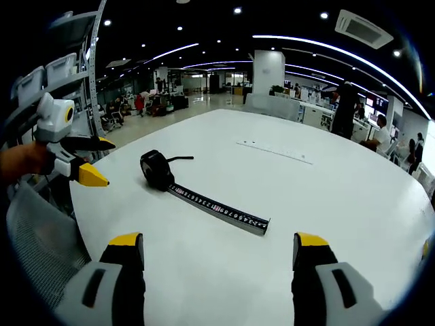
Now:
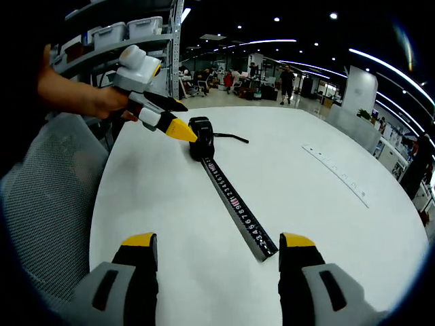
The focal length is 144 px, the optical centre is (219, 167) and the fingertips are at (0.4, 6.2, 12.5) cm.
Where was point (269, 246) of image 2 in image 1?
[261, 222]
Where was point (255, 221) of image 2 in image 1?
[240, 213]
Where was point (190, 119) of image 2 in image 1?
[142, 157]
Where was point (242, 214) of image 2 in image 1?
[228, 213]
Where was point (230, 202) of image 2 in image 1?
[213, 209]
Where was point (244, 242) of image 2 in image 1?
[240, 229]
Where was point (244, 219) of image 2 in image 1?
[231, 215]
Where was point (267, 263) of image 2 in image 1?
[267, 234]
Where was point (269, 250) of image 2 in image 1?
[263, 225]
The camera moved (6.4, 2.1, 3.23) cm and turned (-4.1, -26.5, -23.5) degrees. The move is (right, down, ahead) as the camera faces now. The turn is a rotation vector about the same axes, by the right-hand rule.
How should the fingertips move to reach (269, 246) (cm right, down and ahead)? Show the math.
In image 1: (261, 222)
Lens distortion: too large to triangulate
Depth by eye ≈ 16.2 cm
Right of the camera ≈ 6.7 cm
Down from the camera ≈ 10.4 cm
Offset = (right, down, depth) − fingertips = (6.7, 10.4, 16.2) − (0.4, 6.2, 12.5) = (6.3, 4.2, 3.7) cm
Is that point where the fingertips would close? no
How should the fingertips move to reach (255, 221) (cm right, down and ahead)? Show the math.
In image 1: (240, 213)
Lens distortion: small
Corrected for the turn = (240, 213) rotated by (4.1, 26.5, 23.5) degrees = (292, 228)
Shift in x = 292 − 255 = 37 px
Pixels from centre = 292 − 219 = 73 px
Depth = (focal length × move right − pixels from centre × move ahead) ÷ shift = (144 × 6.4 − 73 × 3.23) ÷ 37 = (921.6 − 235.79) ÷ 37 = 685.81 ÷ 37 = 18.5 cm
Right of the camera ≈ 5.0 cm
Down from the camera ≈ 7.5 cm
Offset = (right, down, depth) − fingertips = (5.0, 7.5, 18.5) − (0.4, 6.2, 12.5) = (4.6, 1.3, 6.0) cm
Is that point where the fingertips would close? no
